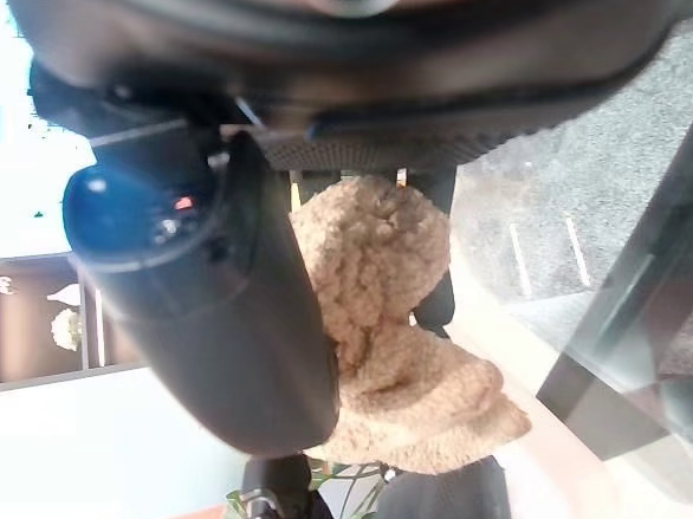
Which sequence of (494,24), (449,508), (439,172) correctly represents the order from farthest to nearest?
1. (449,508)
2. (439,172)
3. (494,24)

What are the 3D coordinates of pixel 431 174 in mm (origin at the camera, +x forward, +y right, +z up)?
(110, 26, 26)

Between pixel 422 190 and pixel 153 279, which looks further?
pixel 422 190

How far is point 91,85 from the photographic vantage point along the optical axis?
0.155 ft

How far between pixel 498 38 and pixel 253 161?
0.04m

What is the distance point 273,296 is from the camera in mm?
66

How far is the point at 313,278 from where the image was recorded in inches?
3.69

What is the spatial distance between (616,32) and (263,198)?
0.05 m

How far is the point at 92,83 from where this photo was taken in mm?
47

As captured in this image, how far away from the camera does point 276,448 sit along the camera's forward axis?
9.0cm

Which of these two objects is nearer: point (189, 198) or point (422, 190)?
point (189, 198)

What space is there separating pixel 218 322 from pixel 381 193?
61mm

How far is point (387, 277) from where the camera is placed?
0.323 ft

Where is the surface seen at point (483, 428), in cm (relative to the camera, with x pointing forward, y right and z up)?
(11.7, 4.5, -5.6)

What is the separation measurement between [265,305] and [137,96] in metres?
0.04

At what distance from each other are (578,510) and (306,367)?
330 mm

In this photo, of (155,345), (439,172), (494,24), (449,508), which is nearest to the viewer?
(494,24)

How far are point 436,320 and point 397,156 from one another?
7.0 cm

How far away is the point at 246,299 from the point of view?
6.1 cm

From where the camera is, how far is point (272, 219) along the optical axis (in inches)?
2.51

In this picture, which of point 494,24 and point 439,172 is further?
point 439,172

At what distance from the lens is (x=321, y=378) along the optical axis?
8.6 centimetres

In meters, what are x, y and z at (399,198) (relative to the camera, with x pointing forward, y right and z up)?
(0.103, 0.015, 0.018)
